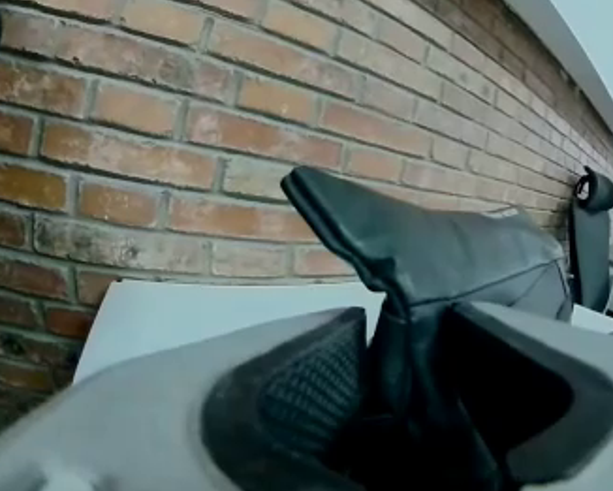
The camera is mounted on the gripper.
<question>Find which of the brick wall located at (x=187, y=110) and point (x=593, y=140) lies farther from the camera.</question>
<answer>point (x=593, y=140)</answer>
<question>Find which of point (x=320, y=303) and point (x=175, y=113) lies farther from the camera.</question>
<answer>point (x=320, y=303)</answer>
<question>Find which of point (x=576, y=119) and point (x=251, y=147) lies farther from the camera.</question>
<answer>point (x=576, y=119)</answer>
<question>What's the depth to point (x=190, y=2)? In inches, please. Just the number.</question>
<answer>11.6</answer>
